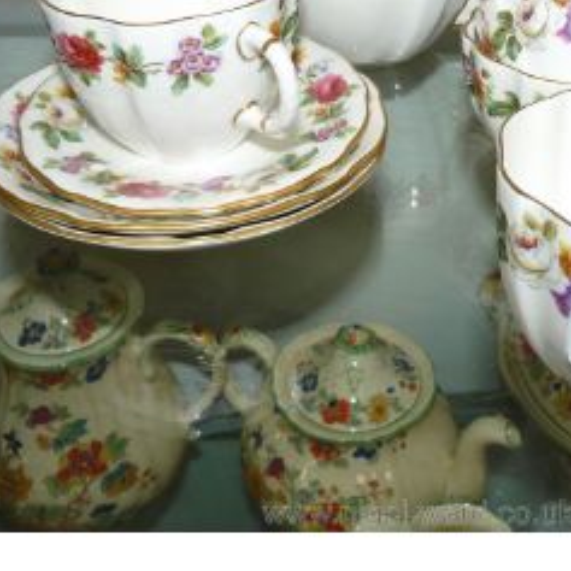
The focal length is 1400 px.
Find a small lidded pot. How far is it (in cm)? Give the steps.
Pixel: (80, 396)
Edge pixels: (68, 256), (90, 528)
Span in pixels = sqrt((90 - 68)**2 + (528 - 256)**2) = 273 px
True span ~ 11.2 cm
Distance from the camera = focal length * true span / span in pixels = 1400 * 11.2 / 273 = 57.4 cm
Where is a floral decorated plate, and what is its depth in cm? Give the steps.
Pixel: (222, 232)
Edge pixels: (10, 213), (372, 174)
Span in pixels = sqrt((372 - 10)**2 + (213 - 174)**2) = 364 px
True span ~ 14.8 cm
Distance from the camera = focal length * true span / span in pixels = 1400 * 14.8 / 364 = 56.9 cm
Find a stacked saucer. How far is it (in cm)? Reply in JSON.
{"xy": [177, 95], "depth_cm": 57.0}
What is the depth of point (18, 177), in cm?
56.1
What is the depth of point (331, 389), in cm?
56.3
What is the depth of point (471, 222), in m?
0.670
